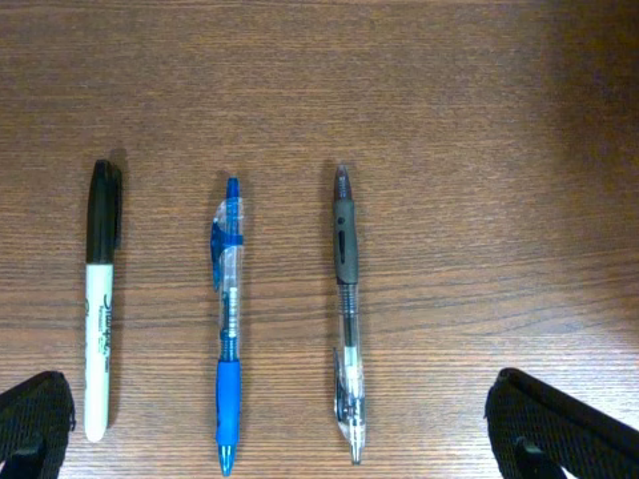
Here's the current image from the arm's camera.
How much approach distance remains between the fingertips and the blue pen @ (226, 228) (cm)? Number only. 11.9
Need the vertical delta between the gripper's pointing axis and the black cap @ (105, 185) in tool coordinates. Report lengths in cm. Number only. Use signs: + is down. -0.5
is the black cap @ (105, 185) more right than the gripper fingers
Return a boolean. false
Forward distance along the gripper's axis, fingertips to the black cap @ (105, 185) (cm)? Number only. 12.7
